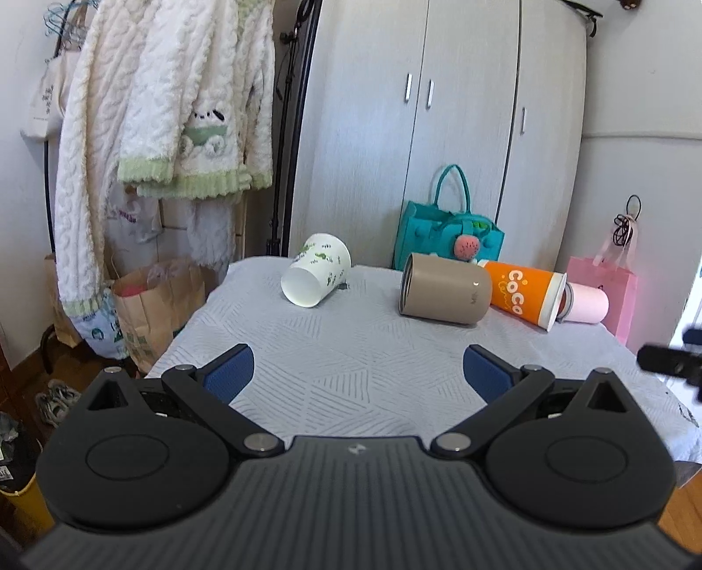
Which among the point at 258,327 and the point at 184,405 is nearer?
the point at 184,405

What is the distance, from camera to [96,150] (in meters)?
0.573

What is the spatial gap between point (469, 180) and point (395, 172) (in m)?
0.255

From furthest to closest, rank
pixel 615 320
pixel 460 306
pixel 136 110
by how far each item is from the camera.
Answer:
pixel 615 320, pixel 136 110, pixel 460 306

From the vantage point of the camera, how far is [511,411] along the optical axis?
0.224 ft

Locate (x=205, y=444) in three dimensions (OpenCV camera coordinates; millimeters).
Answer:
(-30, 35, 54)

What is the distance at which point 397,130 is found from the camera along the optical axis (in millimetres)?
934

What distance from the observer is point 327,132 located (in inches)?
36.13

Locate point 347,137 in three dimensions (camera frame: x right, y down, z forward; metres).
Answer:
(-0.022, -0.403, 0.929)

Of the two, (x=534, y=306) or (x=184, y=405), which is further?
(x=534, y=306)

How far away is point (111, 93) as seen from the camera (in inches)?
21.33

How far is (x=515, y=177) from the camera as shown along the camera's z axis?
1018mm

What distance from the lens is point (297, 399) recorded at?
0.233 metres

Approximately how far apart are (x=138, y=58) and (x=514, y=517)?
37.72 inches

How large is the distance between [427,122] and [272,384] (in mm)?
932

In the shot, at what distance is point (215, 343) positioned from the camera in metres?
0.278

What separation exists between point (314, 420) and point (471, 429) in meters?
0.176

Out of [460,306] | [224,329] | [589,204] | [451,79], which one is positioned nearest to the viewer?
[224,329]

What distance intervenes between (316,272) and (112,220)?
1.148 meters

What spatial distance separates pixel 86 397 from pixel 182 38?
0.652 meters

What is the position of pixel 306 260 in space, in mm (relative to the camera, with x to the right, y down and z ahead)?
(-55, -13, 369)

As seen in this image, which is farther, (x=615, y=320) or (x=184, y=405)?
(x=615, y=320)

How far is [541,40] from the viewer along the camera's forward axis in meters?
0.835
